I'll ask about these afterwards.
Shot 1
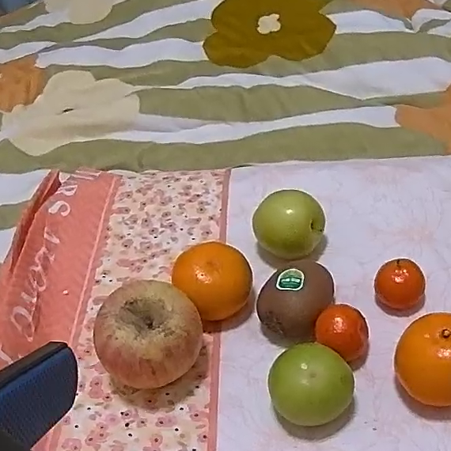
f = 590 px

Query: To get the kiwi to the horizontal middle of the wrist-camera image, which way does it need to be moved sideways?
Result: Left
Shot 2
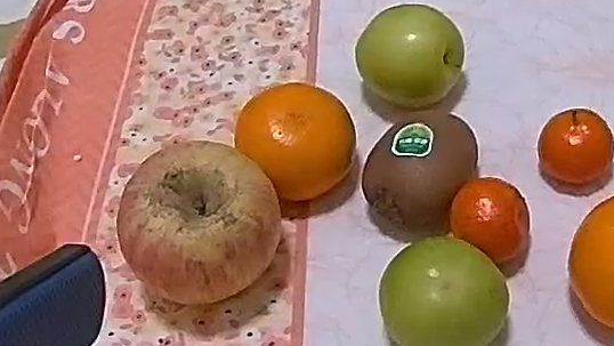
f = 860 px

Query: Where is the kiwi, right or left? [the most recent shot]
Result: Right
